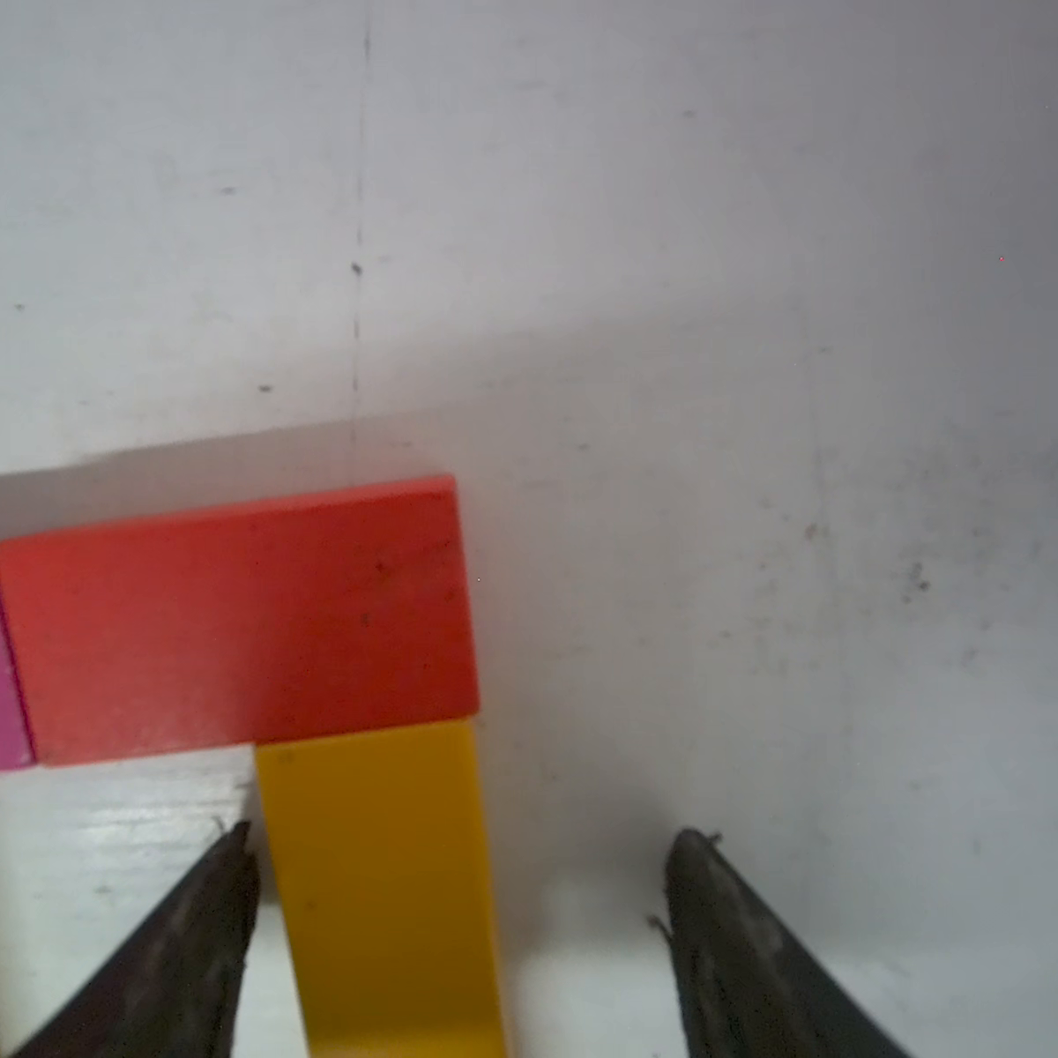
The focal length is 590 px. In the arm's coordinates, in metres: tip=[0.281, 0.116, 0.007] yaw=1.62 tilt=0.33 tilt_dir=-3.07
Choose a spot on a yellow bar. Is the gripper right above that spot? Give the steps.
Yellow bar: pixel (370, 802)
Spot straight below the gripper: (473, 871)
Gap right in the picture ~ -0.014 m
Gap up in the picture ~ 0.018 m
Picture right, in the arm's axes = (cos(yaw), sin(yaw)) = (cos(1.62), sin(1.62)) = (-0.049, 0.999)
Picture up, in the arm's axes = (-sin(yaw), cos(yaw)) = (-0.999, -0.049)
Move = gap right * picture right + gap up * picture up = -0.014 * (-0.049, 0.999) + 0.018 * (-0.999, -0.049) = (-0.017, -0.015) m
New position = tip + move = (0.281, 0.116) + (-0.017, -0.015) = (0.264, 0.101) m
Distance to move = sqrt((-0.017)**2 + (-0.015)**2) = 0.023 m
Lined up (within 0.02 m)? 0.023 >= 0.02, so no
